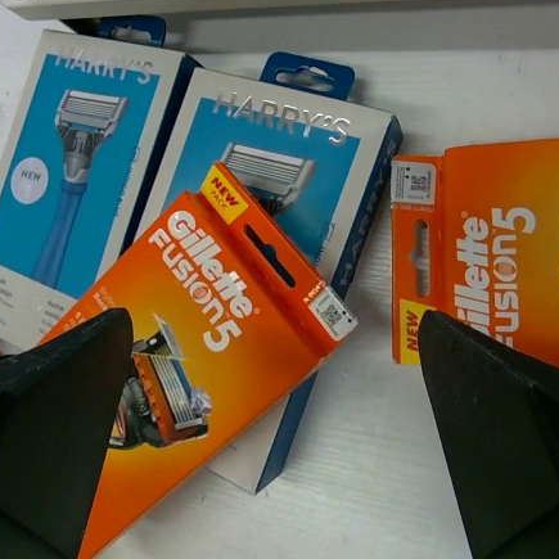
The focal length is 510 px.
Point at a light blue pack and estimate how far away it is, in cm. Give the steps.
Position in the image: (99, 103)
Edges: (12, 343), (121, 43)
Span in pixels = √((121 − 12)² + (343 − 43)²) = 319 px
Actual span ≈ 18.7 cm
Depth = focal length × actual span / span in pixels = 510 × 18.7 / 319 = 29.9 cm
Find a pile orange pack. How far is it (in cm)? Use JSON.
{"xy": [550, 243], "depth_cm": 21.2}
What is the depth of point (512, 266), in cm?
21.6
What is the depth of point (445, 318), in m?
0.13
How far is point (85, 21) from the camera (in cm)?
31.7
